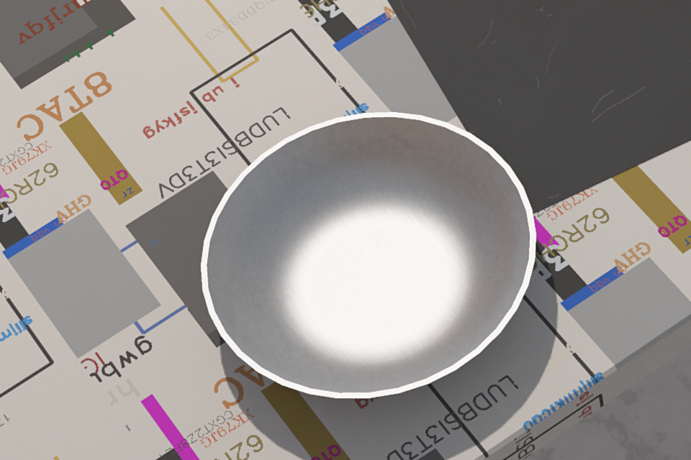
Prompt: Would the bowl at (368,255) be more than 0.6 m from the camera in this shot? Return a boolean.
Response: true

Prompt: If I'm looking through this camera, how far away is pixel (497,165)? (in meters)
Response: Depth: 1.26 m.

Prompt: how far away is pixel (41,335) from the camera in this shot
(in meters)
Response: That's 1.29 m.

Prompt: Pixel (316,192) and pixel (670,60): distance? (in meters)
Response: I get 0.21 m.

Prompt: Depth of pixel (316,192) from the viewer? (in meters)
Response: Approximately 1.30 m.

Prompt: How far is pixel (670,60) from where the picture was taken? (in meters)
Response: Depth: 1.32 m.

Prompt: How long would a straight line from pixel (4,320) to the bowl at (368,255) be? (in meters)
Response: I get 0.20 m.

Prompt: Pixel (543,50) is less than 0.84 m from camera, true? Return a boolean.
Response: false

